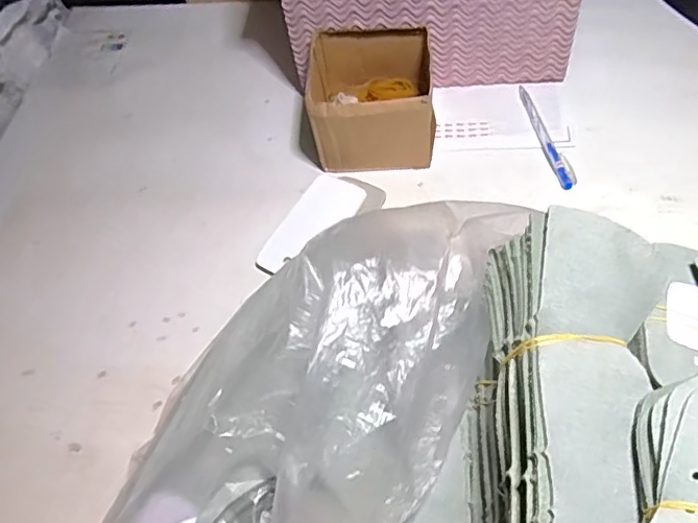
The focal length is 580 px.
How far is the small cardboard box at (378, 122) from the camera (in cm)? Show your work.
Edges: (369, 31), (369, 171)
Actual size across the line of sight ≈ 12.6 cm
Apparent size = 171 - 31 = 140 px
Distance = focal length * actual size / apparent size = 580 * 12.6 / 140 = 52.2 cm
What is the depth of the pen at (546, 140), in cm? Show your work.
Edges: (518, 88), (572, 187)
Actual size across the line of sight ≈ 10.4 cm
Apparent size = sqrt((572 - 518)^2 + (187 - 88)^2) = 113 px
Distance = focal length * actual size / apparent size = 580 * 10.4 / 113 = 53.4 cm
